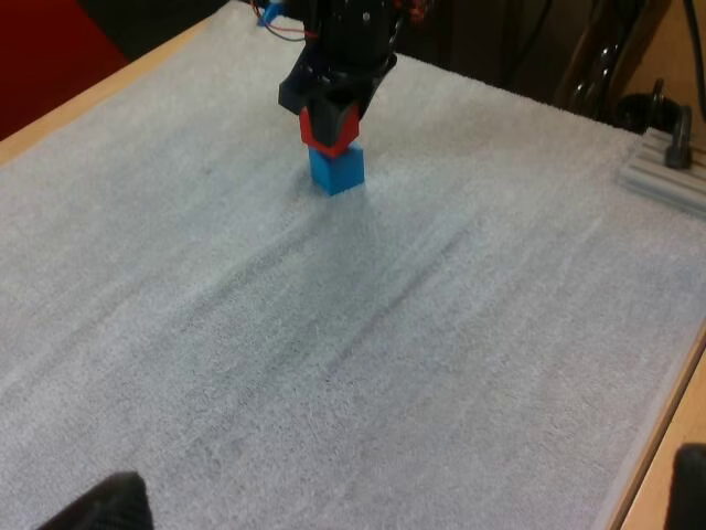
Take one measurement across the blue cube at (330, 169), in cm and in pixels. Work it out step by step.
True size: about 5.3 cm
Opposite edges: (312, 172), (363, 166)
Size in the image = sqrt((363 - 312)^2 + (172 - 166)^2) = 51 px
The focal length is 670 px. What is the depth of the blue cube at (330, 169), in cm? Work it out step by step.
Distance = focal length * true size / size in the image = 670 * 5.3 / 51 = 69.6 cm
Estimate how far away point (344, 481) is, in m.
0.46
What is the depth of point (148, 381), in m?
0.52
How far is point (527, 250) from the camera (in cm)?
59.8
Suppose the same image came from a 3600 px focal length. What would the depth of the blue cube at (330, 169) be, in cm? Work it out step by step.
Distance = focal length * true size / size in the image = 3600 * 5.3 / 51 = 374.1 cm
